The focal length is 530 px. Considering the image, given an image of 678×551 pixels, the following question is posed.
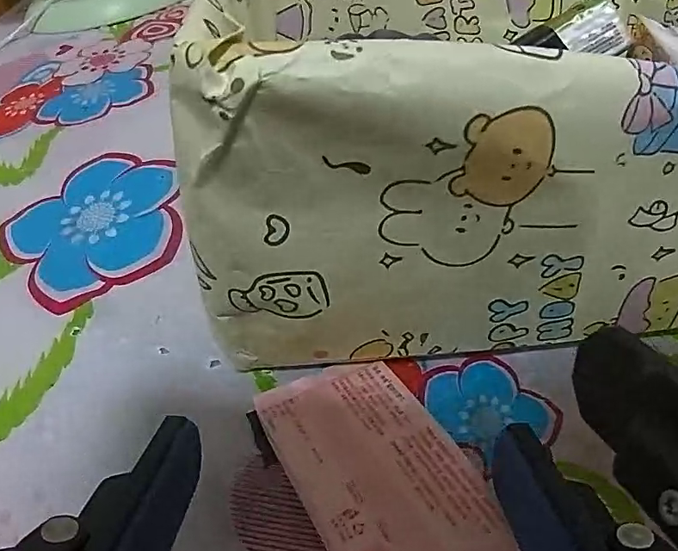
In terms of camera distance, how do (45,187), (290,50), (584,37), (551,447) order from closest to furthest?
1. (290,50)
2. (551,447)
3. (584,37)
4. (45,187)

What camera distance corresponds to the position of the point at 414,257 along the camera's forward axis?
11.8cm

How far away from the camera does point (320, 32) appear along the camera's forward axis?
0.216 m

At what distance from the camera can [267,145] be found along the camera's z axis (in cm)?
9.1

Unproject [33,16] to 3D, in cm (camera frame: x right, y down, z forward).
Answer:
(-26.3, -22.4, 36.1)

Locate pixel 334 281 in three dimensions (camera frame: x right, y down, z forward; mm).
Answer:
(-1, 1, 121)

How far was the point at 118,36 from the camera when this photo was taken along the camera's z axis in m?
0.345

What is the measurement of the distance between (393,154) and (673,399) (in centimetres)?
6.3

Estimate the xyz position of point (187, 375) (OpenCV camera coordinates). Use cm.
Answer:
(-4.6, 3.0, 15.4)

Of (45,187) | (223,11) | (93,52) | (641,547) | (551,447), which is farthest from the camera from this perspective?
(93,52)

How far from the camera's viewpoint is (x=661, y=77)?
8.8 cm

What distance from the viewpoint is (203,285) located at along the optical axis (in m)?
0.126

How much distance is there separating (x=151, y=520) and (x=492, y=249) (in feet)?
0.299

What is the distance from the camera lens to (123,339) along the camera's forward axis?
0.532 ft

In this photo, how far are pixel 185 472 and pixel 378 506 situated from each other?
4.6cm

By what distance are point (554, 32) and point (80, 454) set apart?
0.220 m

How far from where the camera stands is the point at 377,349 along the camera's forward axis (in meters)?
0.146

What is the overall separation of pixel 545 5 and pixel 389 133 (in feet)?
0.600

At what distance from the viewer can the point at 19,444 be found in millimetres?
134

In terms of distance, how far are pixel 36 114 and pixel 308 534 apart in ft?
0.907

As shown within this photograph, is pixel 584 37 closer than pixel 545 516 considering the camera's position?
No

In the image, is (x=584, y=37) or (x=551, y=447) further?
(x=584, y=37)
